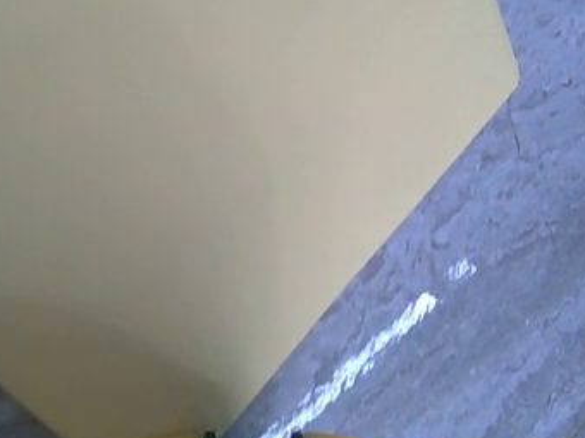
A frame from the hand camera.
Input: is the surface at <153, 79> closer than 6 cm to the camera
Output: no
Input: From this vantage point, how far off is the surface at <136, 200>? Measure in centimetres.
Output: That's 7.8 cm.
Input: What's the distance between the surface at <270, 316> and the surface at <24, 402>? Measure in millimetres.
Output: They're about 35 mm apart.
